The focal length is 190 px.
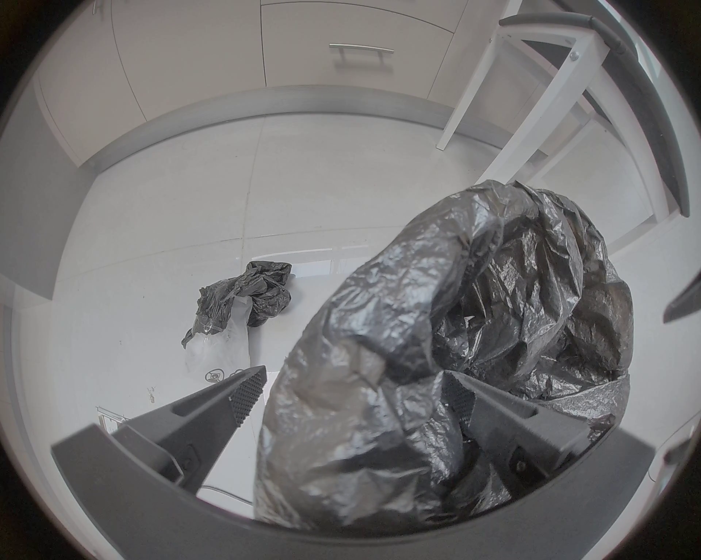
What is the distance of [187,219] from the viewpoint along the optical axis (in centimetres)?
29.7

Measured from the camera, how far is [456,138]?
546mm

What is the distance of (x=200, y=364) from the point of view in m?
0.166

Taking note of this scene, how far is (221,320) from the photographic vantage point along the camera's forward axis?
0.616 ft

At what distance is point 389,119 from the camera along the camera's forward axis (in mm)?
510

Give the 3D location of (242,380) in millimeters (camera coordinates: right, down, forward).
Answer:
(-49, 46, 72)

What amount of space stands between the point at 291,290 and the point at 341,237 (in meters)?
0.125

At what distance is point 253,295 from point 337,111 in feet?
2.028

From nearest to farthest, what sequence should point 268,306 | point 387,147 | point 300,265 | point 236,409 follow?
point 236,409, point 268,306, point 300,265, point 387,147

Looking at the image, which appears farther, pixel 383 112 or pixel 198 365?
pixel 383 112

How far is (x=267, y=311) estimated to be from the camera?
0.238 m

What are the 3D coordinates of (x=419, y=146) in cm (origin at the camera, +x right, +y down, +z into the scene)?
(20.8, -39.8, 47.4)

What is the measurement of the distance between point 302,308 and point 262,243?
0.135 metres

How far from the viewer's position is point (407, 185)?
40.1 cm

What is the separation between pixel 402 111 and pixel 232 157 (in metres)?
0.547

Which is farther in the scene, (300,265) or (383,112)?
(383,112)

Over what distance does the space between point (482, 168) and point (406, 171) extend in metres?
0.341

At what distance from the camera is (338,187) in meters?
0.368

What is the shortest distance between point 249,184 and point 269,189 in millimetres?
52

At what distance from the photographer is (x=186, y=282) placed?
26.0 centimetres

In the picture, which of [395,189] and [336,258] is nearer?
[336,258]

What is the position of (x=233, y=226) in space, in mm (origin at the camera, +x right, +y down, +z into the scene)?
(-212, -96, 306)

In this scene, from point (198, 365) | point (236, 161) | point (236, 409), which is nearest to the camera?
point (236, 409)
